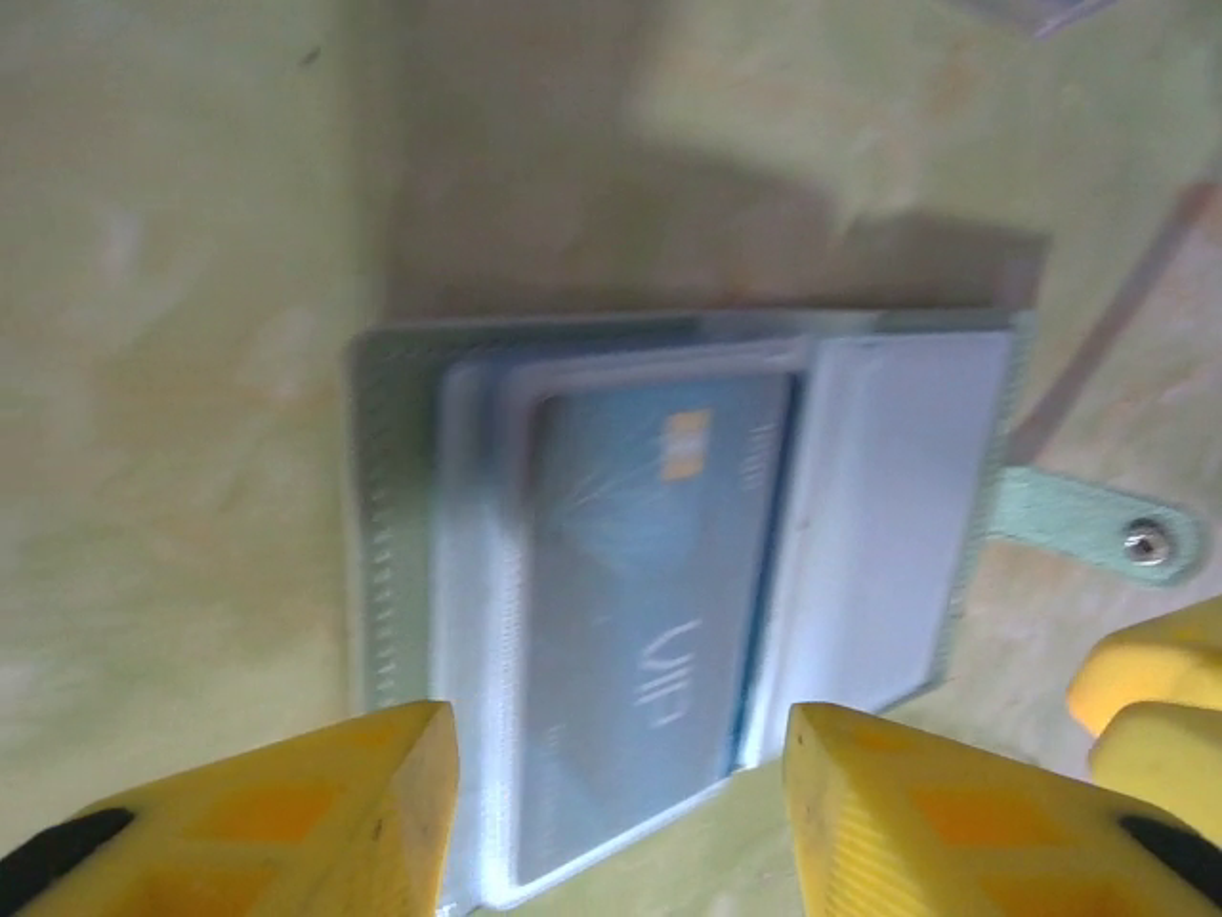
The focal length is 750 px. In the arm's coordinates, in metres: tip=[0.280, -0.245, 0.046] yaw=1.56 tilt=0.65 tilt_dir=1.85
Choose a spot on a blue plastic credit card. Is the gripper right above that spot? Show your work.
Blue plastic credit card: pixel (650, 595)
Going straight down, the gripper lands at: (538, 621)
Gap right in the image ≈ 0.020 m
Gap up in the image ≈ -0.002 m
Image right, in the arm's axes = (cos(yaw), sin(yaw)) = (cos(1.56), sin(1.56)) = (0.011, 1.000)
Image up, in the arm's axes = (-sin(yaw), cos(yaw)) = (-1.000, 0.011)
Move = gap right × image right + gap up × image up = 0.020 × (0.011, 1.000) + (-0.002) × (-1.000, 0.011) = (0.002, 0.020) m
New position = tip + move = (0.280, -0.245) + (0.002, 0.020) = (0.282, -0.225) m
Distance to move = √(0.002² + 0.020²) = 0.02010 m
Lined up (within 0.02 m)? 0.02010 ≥ 0.02, so no
